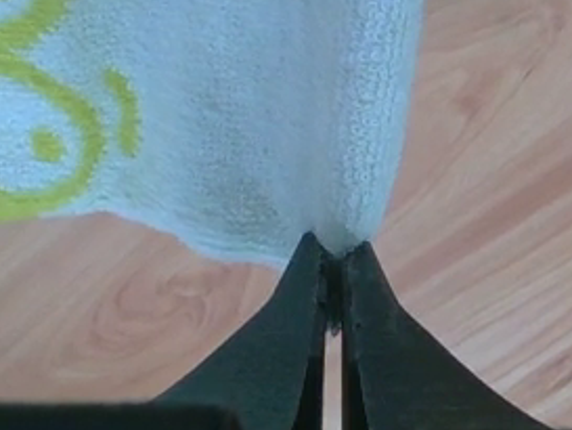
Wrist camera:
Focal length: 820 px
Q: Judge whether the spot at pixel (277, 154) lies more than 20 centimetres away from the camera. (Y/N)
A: N.
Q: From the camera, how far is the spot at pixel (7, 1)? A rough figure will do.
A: 15 centimetres.
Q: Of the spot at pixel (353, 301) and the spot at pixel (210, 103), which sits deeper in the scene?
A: The spot at pixel (210, 103).
